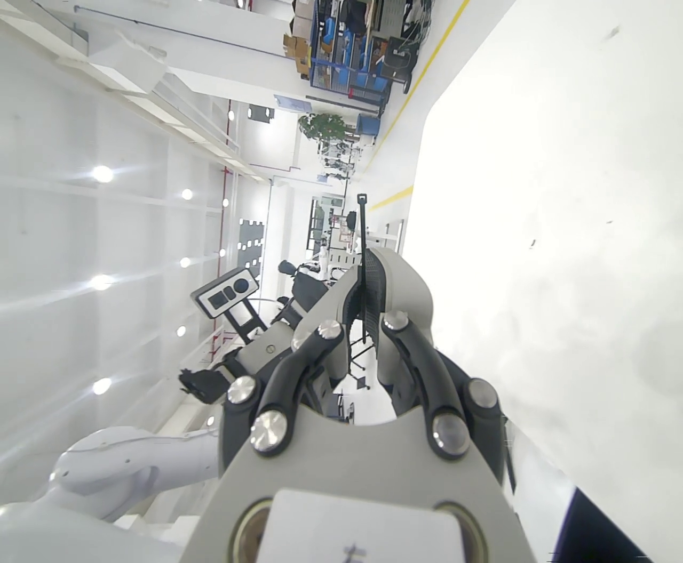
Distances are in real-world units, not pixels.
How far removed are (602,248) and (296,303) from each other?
0.29 metres

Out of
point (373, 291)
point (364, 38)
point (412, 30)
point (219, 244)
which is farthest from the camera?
point (219, 244)

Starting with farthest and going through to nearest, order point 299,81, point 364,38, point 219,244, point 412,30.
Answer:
point 219,244 > point 299,81 > point 364,38 > point 412,30

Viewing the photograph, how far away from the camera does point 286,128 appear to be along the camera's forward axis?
6.47 m

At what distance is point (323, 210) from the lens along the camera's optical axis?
6.77m

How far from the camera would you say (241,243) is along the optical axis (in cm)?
668.7

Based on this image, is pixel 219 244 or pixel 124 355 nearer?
pixel 124 355

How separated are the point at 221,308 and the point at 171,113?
5.50m

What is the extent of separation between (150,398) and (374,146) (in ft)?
22.35

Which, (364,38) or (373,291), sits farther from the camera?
(364,38)

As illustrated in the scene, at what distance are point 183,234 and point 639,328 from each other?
6.52 m

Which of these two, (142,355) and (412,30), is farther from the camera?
(142,355)

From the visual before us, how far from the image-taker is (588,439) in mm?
201

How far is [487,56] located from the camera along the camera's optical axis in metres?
0.43

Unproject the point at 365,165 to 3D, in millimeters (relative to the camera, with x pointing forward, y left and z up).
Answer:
(5721, -91, 2370)

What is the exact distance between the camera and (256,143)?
21.224ft

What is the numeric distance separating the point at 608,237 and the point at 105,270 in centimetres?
550.5

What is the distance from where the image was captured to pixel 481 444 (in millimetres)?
60

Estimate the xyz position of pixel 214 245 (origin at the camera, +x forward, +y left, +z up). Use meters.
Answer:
(6.190, 3.847, 0.464)

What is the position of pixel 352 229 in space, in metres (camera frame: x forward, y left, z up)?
(2.687, 0.107, 0.379)

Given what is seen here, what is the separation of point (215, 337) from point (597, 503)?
303.67 inches

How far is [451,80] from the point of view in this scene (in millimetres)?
2108

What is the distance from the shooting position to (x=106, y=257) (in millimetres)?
3742
